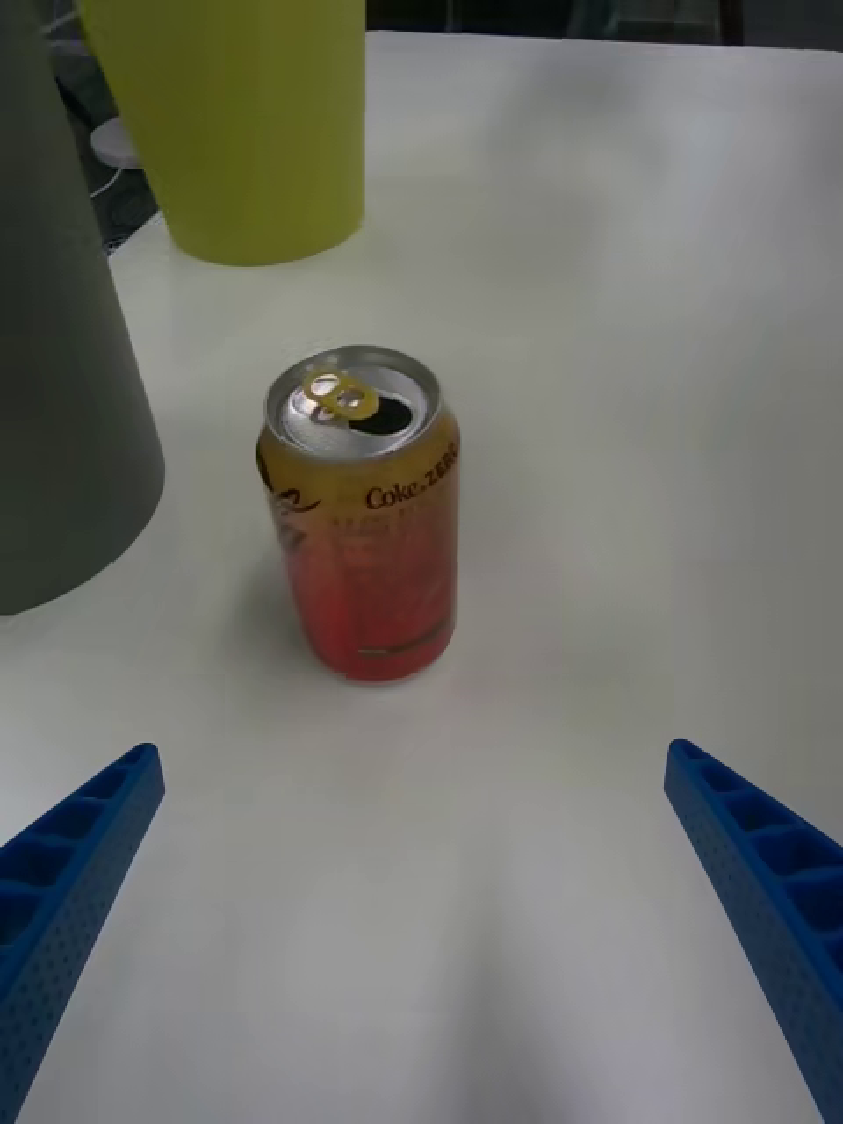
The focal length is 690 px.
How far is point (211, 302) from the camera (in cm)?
48.3
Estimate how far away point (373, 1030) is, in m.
0.214
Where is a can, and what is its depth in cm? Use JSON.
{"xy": [360, 478], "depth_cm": 20.0}
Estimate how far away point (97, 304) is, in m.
0.279
